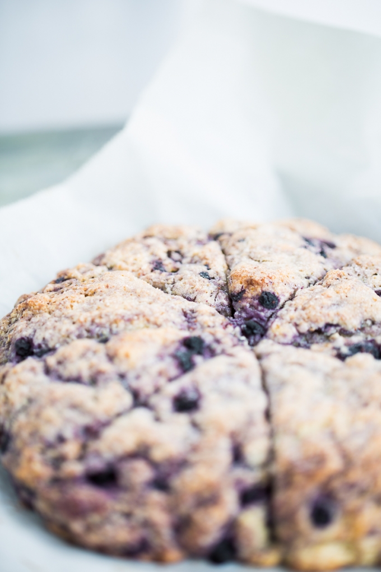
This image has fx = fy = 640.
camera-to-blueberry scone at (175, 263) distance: 39.5 centimeters
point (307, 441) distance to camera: 27.5 centimeters
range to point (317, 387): 29.3 centimeters
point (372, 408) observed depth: 28.5 centimeters
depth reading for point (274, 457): 27.7 centimeters
